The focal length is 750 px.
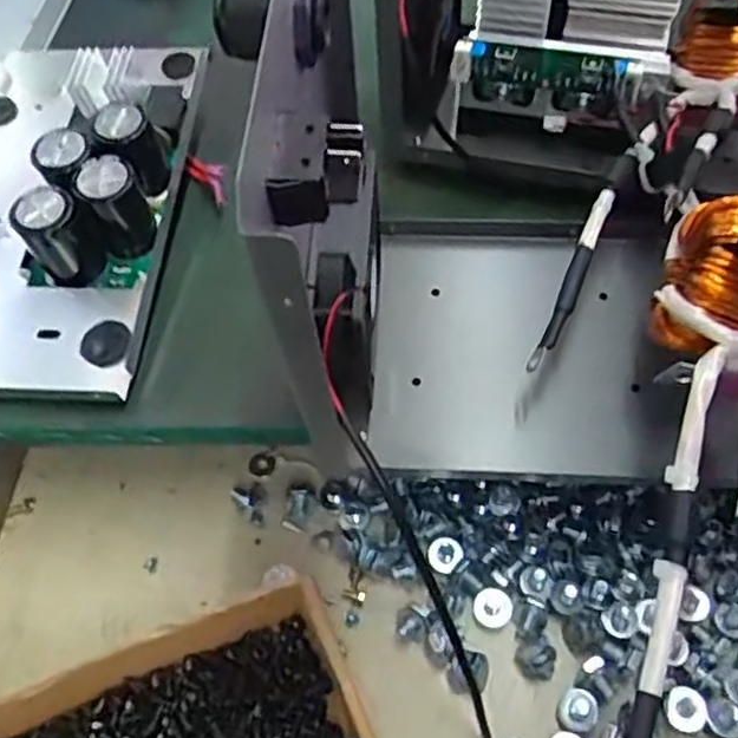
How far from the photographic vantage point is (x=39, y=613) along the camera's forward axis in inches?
16.93

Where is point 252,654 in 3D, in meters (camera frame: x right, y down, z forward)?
(-0.063, 0.153, 0.406)

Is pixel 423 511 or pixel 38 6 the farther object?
pixel 38 6

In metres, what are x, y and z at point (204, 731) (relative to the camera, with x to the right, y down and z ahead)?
(-0.082, 0.181, 0.379)

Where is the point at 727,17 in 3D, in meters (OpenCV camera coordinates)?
(0.202, -0.198, 0.415)

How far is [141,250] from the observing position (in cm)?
45.8

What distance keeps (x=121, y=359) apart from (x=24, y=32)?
434mm

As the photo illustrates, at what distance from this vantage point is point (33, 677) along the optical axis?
41.1 cm

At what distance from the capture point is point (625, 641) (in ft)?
1.310

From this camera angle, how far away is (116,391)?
399 millimetres

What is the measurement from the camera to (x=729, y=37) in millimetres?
416

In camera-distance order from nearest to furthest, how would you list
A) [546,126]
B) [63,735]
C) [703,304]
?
[703,304] → [63,735] → [546,126]

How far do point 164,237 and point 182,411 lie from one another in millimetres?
123

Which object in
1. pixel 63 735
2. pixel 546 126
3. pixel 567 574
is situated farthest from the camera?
pixel 546 126

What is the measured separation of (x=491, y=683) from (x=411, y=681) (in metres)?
0.044

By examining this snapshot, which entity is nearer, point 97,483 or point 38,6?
point 97,483

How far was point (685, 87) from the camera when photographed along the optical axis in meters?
0.436

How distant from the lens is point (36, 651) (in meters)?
0.417

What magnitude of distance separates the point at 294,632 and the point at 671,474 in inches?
8.80

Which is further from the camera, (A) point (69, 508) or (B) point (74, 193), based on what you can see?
(A) point (69, 508)

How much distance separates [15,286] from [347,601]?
0.269m

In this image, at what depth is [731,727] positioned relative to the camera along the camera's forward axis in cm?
37.3

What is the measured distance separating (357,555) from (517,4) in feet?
1.179
